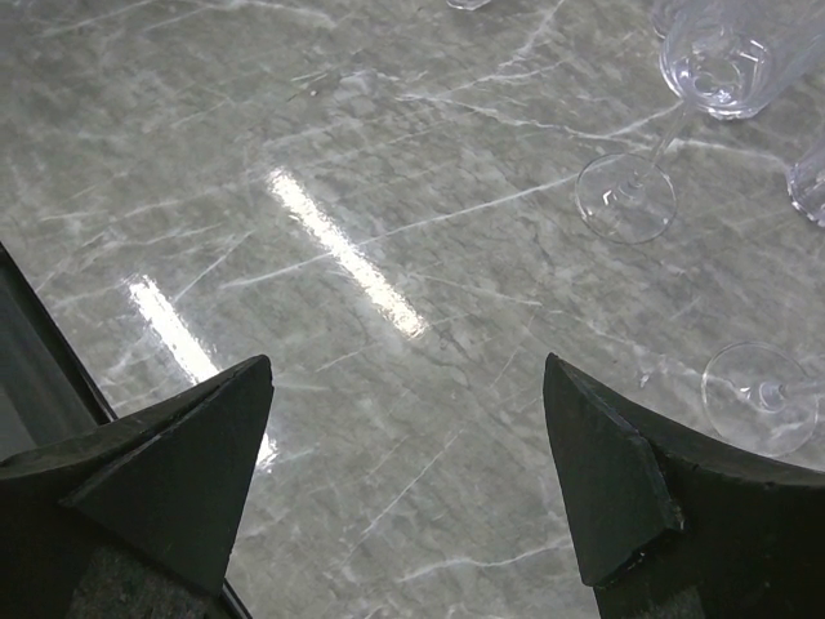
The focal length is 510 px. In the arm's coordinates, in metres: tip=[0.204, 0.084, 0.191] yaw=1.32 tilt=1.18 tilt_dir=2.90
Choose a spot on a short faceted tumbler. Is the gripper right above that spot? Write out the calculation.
Short faceted tumbler: at (806, 174)
Where the gripper would land: (426, 423)
Error right in the picture ≈ 0.284 m
Error up in the picture ≈ 0.180 m
Picture right, in the arm's axes = (cos(yaw), sin(yaw)) = (cos(1.32), sin(1.32)) = (0.248, 0.969)
Picture up, in the arm's axes = (-sin(yaw), cos(yaw)) = (-0.969, 0.248)
Move = error right × picture right + error up × picture up = 0.284 × (0.248, 0.969) + 0.180 × (-0.969, 0.248) = (-0.104, 0.320) m
Goal = tip + move = (0.204, 0.084) + (-0.104, 0.320) = (0.100, 0.404) m
Length of the move = √((-0.104)² + 0.320²) = 0.336 m
Lined up (within 0.02 m)? 0.336 ≥ 0.02, so no
